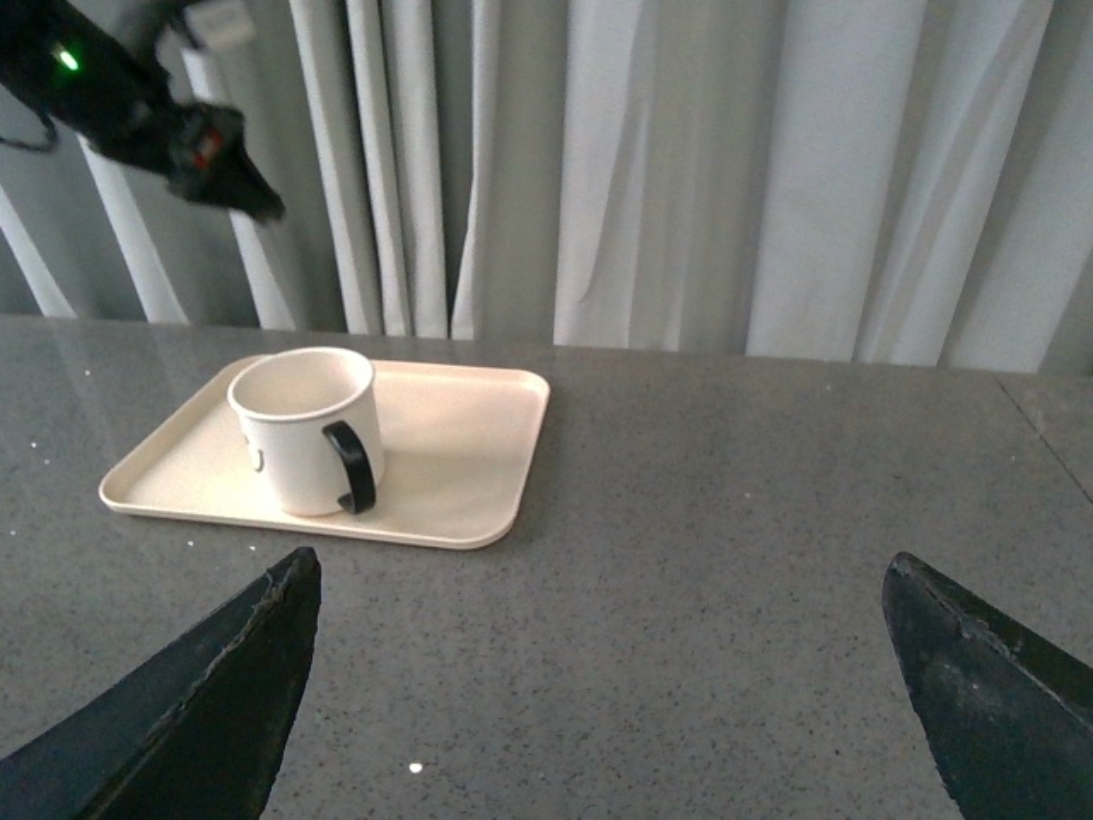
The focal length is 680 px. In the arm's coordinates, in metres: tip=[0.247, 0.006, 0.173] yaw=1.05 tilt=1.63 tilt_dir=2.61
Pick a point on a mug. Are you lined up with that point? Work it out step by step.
Mug: at (325, 417)
Where the gripper would land if lowered straight down: below the image
Gap right in the image ≈ -0.149 m
Gap up in the image ≈ 0.300 m
Image right, in the arm's axes = (cos(yaw), sin(yaw)) = (cos(1.05), sin(1.05)) = (0.498, 0.867)
Image up, in the arm's axes = (-sin(yaw), cos(yaw)) = (-0.867, 0.498)
Move = gap right × image right + gap up × image up = -0.149 × (0.498, 0.867) + 0.300 × (-0.867, 0.498) = (-0.334, 0.020) m
New position = tip + move = (0.247, 0.006) + (-0.334, 0.020) = (-0.087, 0.026) m
Distance to move = √((-0.334)² + 0.020²) = 0.335 m
Lined up (within 0.02 m)? 0.335 ≥ 0.02, so no
